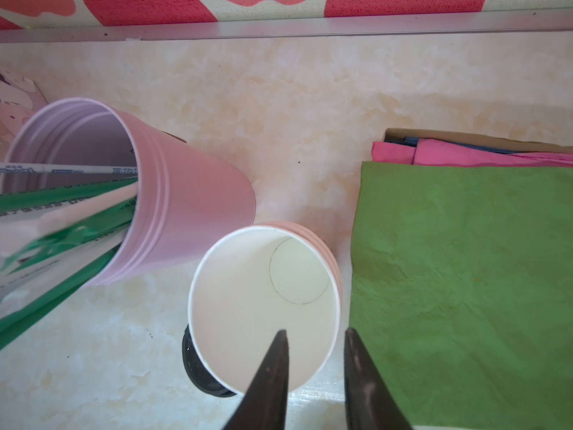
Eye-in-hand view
Give the lateral move that would center the gripper on the black lid at (x=202, y=380). Report lengths in centimeters. Round it. Use a full sentence.
Laterally, the black lid at (x=202, y=380) lies away from the gripper tips by 11 centimetres left.
I need the approach-axis distance from the fingertips to the black lid at (x=202, y=380). Report lengths in centimeters. Round it. Use a full sentence.
The forward offset of the black lid at (x=202, y=380) from the gripper's fingertips along the tool axis is 9 centimetres.
